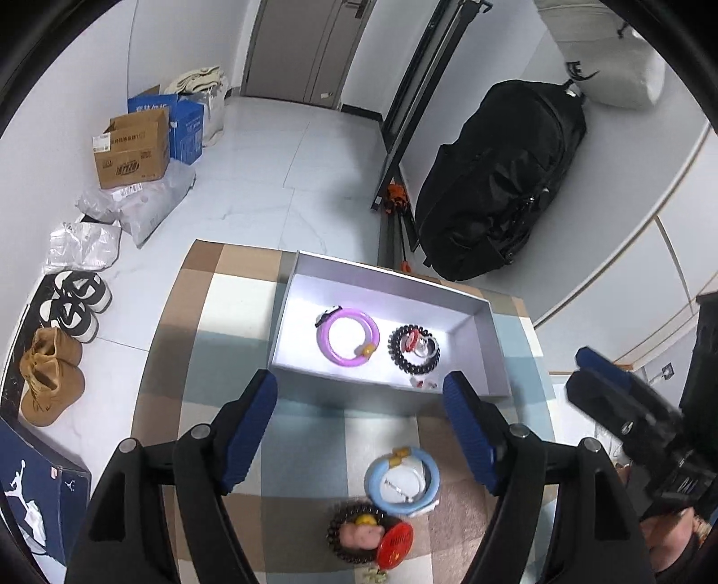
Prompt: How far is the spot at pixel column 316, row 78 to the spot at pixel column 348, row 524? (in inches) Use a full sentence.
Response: The actual distance between the spot at pixel column 316, row 78 and the spot at pixel column 348, row 524 is close to 98.9 in.

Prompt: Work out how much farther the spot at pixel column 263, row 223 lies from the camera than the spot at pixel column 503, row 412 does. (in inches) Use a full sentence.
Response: Behind the spot at pixel column 503, row 412, at a greater camera distance, sits the spot at pixel column 263, row 223, by 25.5 in.

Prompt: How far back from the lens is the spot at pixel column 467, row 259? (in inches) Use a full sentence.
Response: The distance between the lens and the spot at pixel column 467, row 259 is 19.9 in.

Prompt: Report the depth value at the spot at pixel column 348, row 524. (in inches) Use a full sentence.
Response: The z-distance from the camera to the spot at pixel column 348, row 524 is 5.8 in.

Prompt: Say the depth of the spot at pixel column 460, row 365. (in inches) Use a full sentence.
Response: The spot at pixel column 460, row 365 sits 10.2 in from the camera.

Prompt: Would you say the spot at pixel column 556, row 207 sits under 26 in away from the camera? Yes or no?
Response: Yes

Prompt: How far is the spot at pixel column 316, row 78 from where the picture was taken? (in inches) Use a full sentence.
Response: Measured from the camera, the spot at pixel column 316, row 78 is 65.1 in away.

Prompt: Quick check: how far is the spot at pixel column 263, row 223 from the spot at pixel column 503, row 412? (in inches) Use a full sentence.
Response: The estimated distance from the spot at pixel column 503, row 412 to the spot at pixel column 263, row 223 is 35.5 in.

